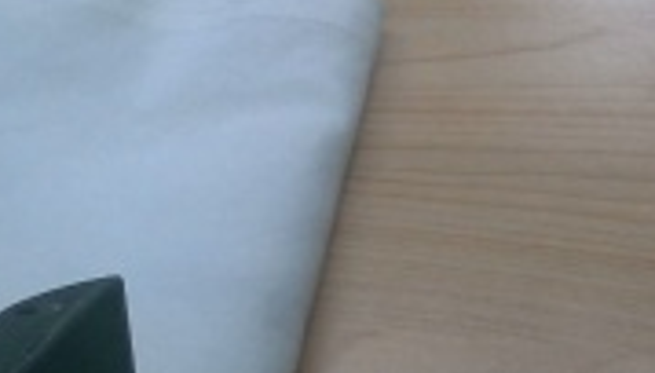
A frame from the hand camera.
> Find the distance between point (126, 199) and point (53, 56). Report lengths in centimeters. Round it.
5
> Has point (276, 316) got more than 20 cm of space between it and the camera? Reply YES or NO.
NO
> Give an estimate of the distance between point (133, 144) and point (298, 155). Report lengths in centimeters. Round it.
4
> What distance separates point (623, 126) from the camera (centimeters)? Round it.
19
